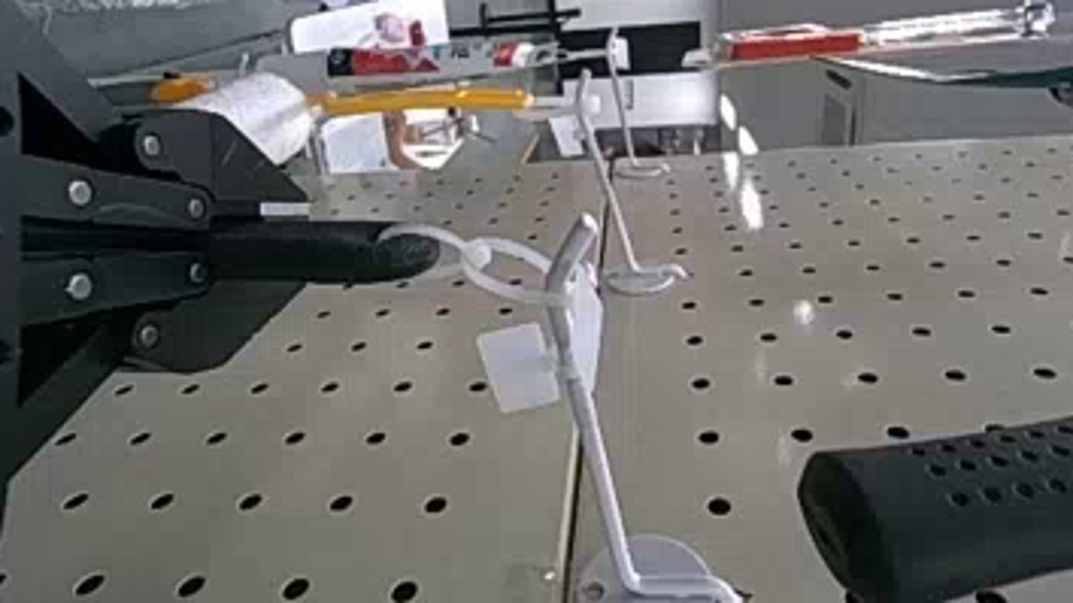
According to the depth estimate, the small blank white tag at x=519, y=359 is 0.13 m from the camera.
